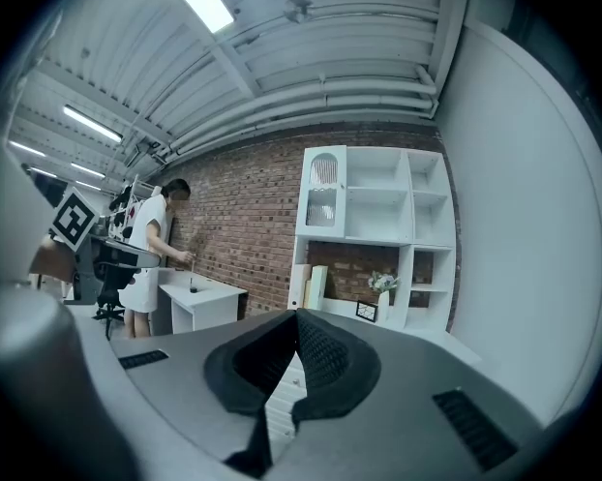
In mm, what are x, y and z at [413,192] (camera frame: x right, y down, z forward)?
(693, -291, 749)

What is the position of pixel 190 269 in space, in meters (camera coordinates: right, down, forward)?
(-1.409, 0.381, 1.590)

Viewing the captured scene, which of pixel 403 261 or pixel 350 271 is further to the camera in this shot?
pixel 350 271

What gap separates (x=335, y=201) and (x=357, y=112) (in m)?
1.086

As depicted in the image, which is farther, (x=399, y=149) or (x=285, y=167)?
(x=285, y=167)

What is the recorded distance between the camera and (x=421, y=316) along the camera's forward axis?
811 mm

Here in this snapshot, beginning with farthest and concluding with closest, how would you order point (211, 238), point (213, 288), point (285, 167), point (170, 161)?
1. point (170, 161)
2. point (211, 238)
3. point (285, 167)
4. point (213, 288)

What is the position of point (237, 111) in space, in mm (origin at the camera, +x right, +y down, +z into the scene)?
(-664, -1356, 1160)

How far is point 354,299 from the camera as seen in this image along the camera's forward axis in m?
1.059

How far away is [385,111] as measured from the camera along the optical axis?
3.322 ft

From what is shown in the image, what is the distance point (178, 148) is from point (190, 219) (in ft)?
4.195

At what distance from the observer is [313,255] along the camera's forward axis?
3.905 ft

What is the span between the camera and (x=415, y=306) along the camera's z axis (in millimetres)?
884

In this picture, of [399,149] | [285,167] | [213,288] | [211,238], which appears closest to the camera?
[399,149]

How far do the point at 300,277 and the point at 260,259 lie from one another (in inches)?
22.93

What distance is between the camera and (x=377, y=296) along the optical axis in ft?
3.324

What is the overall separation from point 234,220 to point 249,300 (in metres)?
0.833

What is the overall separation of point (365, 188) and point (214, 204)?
163.8 cm

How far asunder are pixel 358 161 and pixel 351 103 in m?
0.631

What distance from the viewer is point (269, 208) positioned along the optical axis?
136.1cm

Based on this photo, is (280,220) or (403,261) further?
(280,220)

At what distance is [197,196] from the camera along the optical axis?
67.69 inches

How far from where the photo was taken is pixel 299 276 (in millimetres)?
874
